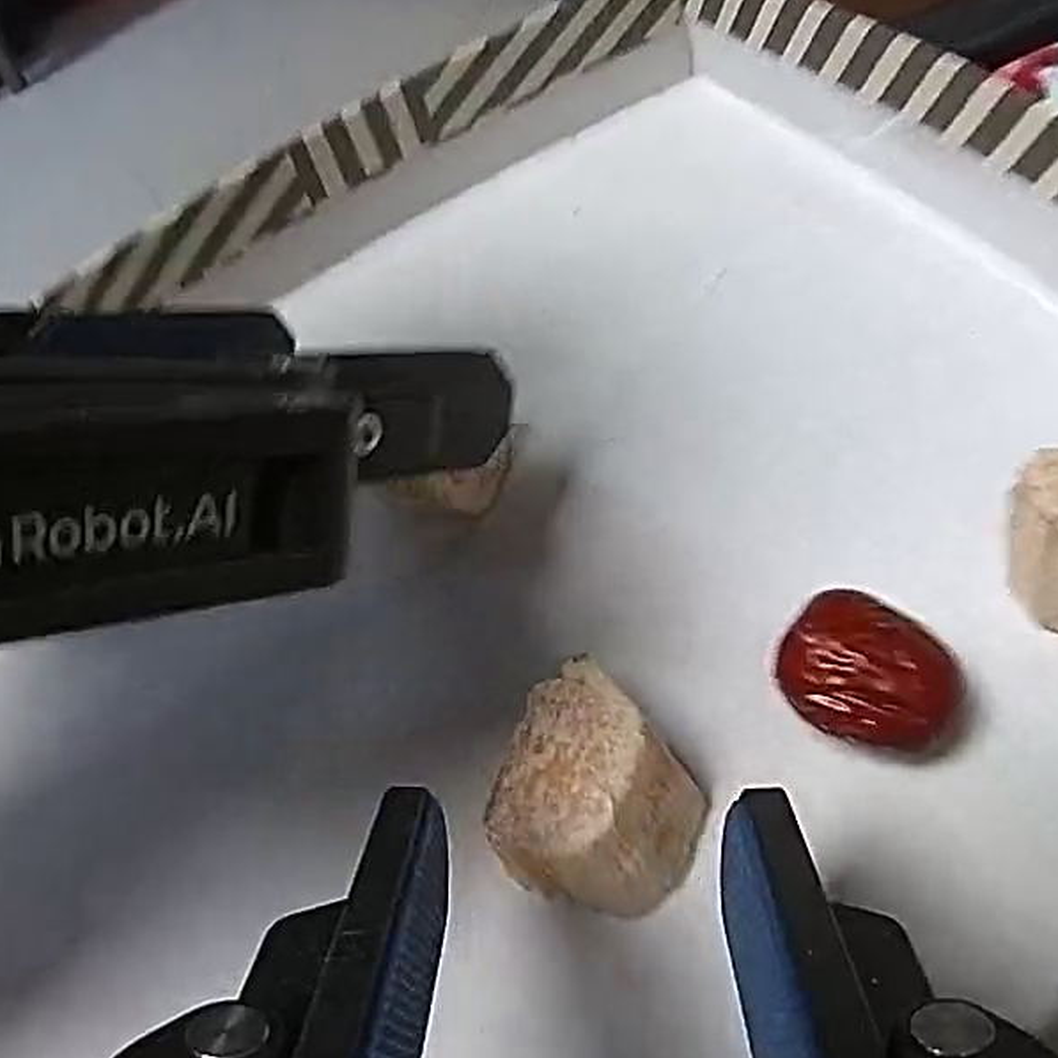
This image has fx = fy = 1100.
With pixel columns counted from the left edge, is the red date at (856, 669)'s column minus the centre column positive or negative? Positive
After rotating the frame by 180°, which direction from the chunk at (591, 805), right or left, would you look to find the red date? Left
